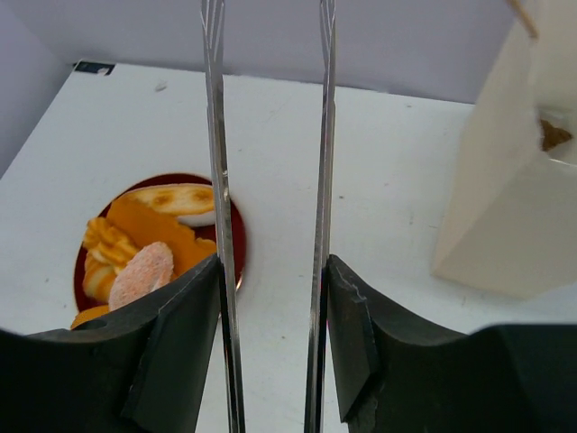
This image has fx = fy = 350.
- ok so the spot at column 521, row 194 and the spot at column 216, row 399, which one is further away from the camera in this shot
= spot at column 216, row 399
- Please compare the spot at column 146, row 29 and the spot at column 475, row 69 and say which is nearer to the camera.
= spot at column 475, row 69
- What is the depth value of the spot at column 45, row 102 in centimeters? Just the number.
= 84.1
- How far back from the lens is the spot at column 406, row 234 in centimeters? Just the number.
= 52.4
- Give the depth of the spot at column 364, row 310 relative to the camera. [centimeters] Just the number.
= 8.6
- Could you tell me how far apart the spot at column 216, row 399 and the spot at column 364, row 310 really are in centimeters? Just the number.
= 47.4
